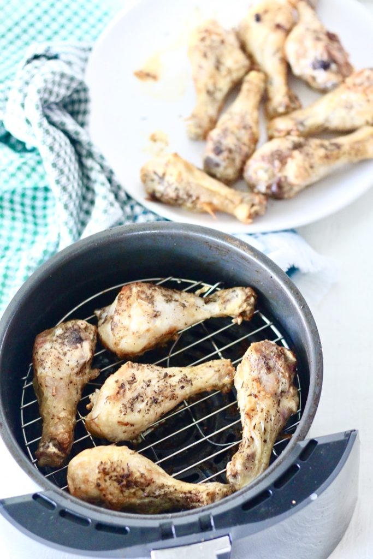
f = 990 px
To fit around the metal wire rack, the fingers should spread 20.9 cm.
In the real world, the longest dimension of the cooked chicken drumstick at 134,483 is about 10.8 cm.
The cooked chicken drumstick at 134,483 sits 65.6 cm from the camera.
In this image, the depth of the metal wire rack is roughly 73.9 cm.
